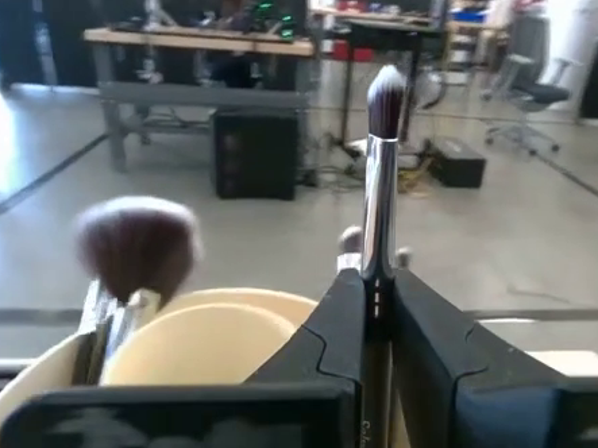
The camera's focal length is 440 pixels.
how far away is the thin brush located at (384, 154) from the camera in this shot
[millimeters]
The depth is 93 mm.

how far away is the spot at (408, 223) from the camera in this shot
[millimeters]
The depth is 2378 mm.

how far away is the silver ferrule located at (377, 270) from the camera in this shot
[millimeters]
The depth is 99 mm.

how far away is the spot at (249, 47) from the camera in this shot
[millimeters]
The depth is 2415 mm.

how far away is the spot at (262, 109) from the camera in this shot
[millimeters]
The depth is 2480 mm.

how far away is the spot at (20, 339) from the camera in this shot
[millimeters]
The depth is 1513 mm.

